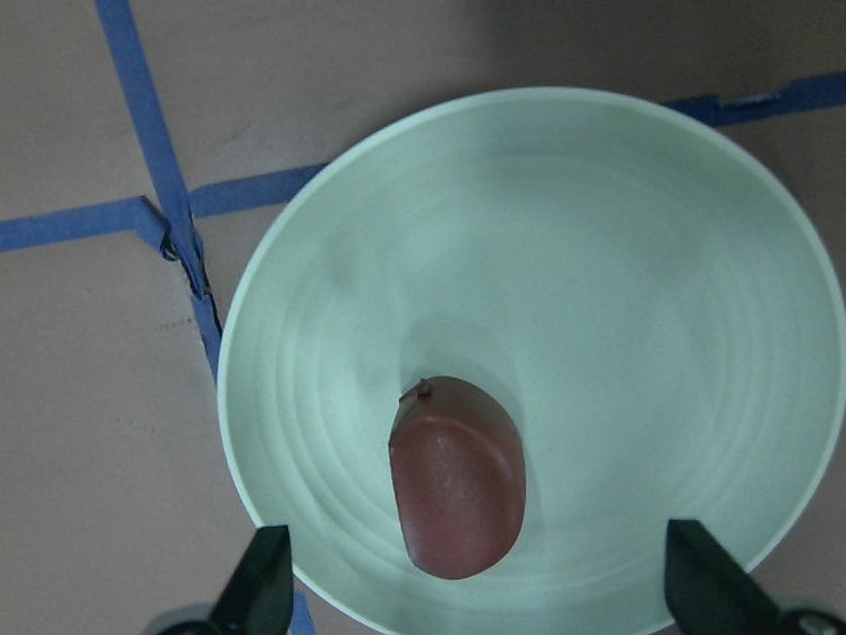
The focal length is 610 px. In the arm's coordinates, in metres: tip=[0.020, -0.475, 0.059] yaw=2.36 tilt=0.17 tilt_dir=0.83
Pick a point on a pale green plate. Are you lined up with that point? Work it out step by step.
Pale green plate: pixel (569, 250)
Going straight down, the gripper lands at: (468, 494)
Error right in the picture ~ 0.036 m
Error up in the picture ~ 0.065 m
Picture right, in the arm's axes = (cos(yaw), sin(yaw)) = (cos(2.36), sin(2.36)) = (-0.710, 0.704)
Picture up, in the arm's axes = (-sin(yaw), cos(yaw)) = (-0.704, -0.710)
Move = error right * picture right + error up * picture up = 0.036 * (-0.710, 0.704) + 0.065 * (-0.704, -0.710) = (-0.071, -0.021) m
Goal = tip + move = (0.020, -0.475) + (-0.071, -0.021) = (-0.051, -0.496) m
Distance to move = sqrt((-0.071)**2 + (-0.021)**2) = 0.074 m
Lined up (within 0.02 m)? 0.074 >= 0.02, so no
